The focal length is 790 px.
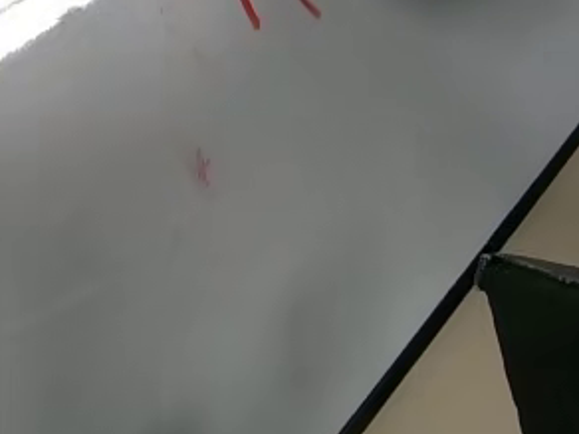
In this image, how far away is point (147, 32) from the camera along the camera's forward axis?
17.1 cm

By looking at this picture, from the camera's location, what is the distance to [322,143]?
0.203 metres

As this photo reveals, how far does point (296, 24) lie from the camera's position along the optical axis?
0.202m

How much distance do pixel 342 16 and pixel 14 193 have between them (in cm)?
10.6

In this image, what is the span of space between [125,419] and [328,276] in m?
0.065

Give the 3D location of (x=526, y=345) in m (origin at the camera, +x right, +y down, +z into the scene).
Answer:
(0.028, 0.016, 0.100)

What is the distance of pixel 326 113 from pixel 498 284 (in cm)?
10.3

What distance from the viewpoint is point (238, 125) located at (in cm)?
18.5

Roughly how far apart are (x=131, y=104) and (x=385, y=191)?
7.8 centimetres

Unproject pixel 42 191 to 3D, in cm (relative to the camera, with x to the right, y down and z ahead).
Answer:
(-4.8, -0.5, 14.8)

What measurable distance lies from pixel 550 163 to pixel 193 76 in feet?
0.436

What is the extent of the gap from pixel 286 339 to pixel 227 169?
4.2cm

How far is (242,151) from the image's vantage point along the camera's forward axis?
185mm

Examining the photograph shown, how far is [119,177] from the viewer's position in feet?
0.530

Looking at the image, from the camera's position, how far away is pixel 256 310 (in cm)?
18.2

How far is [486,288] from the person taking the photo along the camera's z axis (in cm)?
11.3

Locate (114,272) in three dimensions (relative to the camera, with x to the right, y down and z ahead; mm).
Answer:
(-36, 11, 157)

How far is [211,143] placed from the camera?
0.588 feet
